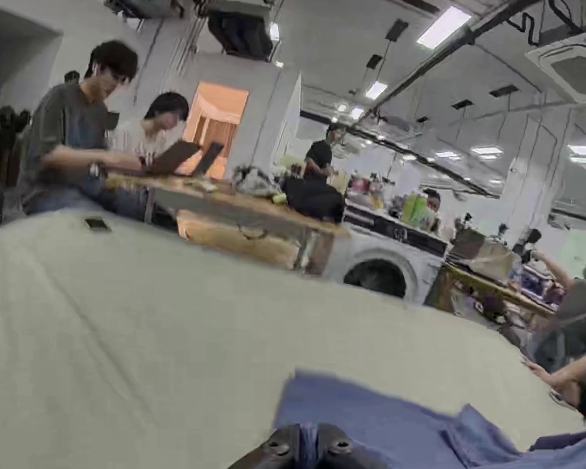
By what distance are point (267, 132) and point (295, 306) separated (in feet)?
19.377

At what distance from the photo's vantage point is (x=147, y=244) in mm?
798

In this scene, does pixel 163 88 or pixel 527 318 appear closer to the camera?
pixel 527 318

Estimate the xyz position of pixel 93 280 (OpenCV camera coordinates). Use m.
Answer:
(-0.398, 0.072, 0.504)

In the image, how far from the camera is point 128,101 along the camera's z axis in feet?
16.736

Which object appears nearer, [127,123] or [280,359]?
[280,359]

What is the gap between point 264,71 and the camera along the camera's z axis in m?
5.800

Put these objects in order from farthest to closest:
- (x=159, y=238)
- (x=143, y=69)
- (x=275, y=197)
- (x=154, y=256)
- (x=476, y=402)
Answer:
(x=143, y=69), (x=275, y=197), (x=159, y=238), (x=154, y=256), (x=476, y=402)

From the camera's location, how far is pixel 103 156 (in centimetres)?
106.8

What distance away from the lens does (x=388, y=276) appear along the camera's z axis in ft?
4.832

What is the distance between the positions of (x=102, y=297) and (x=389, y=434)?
0.543m

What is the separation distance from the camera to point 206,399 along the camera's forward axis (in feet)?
1.087

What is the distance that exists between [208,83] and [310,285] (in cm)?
621.0

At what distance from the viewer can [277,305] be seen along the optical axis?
70.4cm

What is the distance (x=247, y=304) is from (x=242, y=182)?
0.870 m

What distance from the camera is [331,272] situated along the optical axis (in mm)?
1464

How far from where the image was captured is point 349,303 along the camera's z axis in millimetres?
906

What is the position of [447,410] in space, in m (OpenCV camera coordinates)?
(0.314, 0.340, 0.465)

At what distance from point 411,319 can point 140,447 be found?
3.142 feet

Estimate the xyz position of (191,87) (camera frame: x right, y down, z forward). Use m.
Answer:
(-2.121, -3.221, 5.744)

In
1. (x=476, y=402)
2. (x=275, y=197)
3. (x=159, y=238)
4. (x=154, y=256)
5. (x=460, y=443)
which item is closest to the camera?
(x=460, y=443)

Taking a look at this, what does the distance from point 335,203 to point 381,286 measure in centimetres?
51.2

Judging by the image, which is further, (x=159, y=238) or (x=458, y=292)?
(x=458, y=292)
